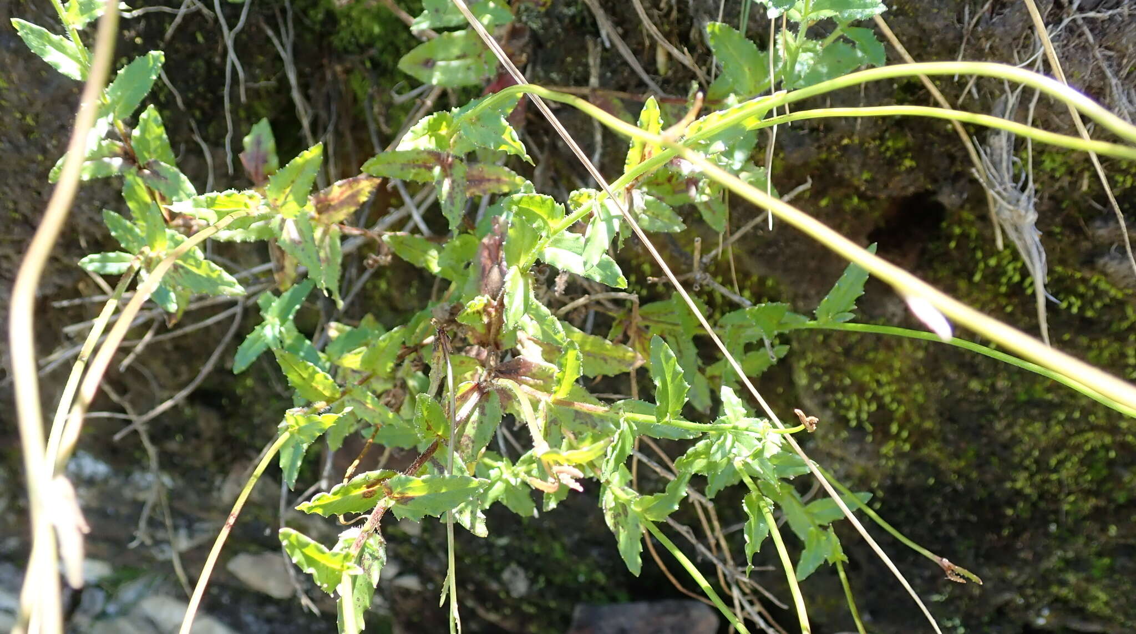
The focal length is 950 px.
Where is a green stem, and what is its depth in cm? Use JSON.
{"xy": [121, 334], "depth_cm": 19.7}
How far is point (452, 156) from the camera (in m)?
0.26
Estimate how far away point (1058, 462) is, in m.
0.32
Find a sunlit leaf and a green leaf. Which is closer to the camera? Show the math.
Sunlit leaf: pixel (350, 495), depth ≈ 21.0 cm
Green leaf: pixel (623, 521), depth ≈ 24.2 cm
Compare the depths: 21.0 < 24.2
Closer to the camera: sunlit leaf
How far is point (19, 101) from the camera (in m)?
0.31
